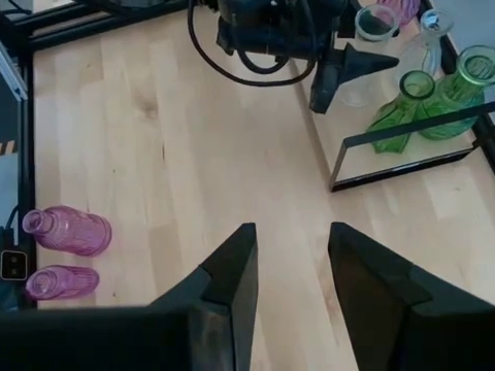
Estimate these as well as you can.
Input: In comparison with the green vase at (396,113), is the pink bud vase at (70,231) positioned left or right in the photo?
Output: left
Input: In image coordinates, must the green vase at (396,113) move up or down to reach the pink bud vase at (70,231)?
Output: down
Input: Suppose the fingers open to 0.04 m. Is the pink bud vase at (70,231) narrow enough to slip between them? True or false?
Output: false
